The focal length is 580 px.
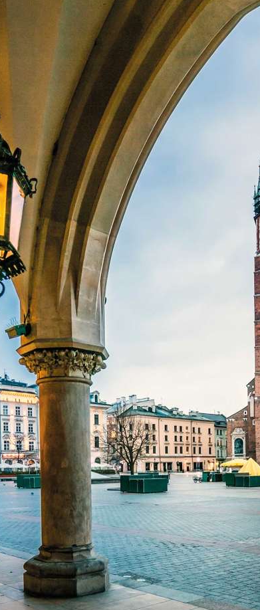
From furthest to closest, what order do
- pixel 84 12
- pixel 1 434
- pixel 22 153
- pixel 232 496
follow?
1. pixel 1 434
2. pixel 232 496
3. pixel 22 153
4. pixel 84 12

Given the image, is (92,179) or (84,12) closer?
(84,12)

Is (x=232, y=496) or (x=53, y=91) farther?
(x=232, y=496)

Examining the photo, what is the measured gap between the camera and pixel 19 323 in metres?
7.08

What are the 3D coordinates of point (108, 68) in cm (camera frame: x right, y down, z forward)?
(-21, -223, 550)

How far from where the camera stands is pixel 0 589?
6684mm

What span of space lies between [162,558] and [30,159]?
665 centimetres

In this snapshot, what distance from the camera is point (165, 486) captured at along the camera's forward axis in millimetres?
26942

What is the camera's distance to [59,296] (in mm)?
6696

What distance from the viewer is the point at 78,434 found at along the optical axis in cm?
666

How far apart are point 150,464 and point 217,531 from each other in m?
64.1

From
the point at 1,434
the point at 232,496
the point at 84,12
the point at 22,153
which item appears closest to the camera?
the point at 84,12

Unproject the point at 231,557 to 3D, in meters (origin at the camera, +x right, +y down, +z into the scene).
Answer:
(1.65, 4.09, 9.42)

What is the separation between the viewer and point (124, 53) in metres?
5.36

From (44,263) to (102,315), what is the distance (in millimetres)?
1018

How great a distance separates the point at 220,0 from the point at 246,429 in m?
64.0

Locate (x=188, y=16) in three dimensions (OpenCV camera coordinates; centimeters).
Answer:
(49, -241, 487)

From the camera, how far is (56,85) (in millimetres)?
5587

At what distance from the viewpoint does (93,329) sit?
22.8 ft

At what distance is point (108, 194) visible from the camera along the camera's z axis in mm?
6371

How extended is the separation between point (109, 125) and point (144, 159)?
0.78 m

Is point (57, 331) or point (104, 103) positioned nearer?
point (104, 103)

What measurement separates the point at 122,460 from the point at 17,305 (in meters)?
68.8
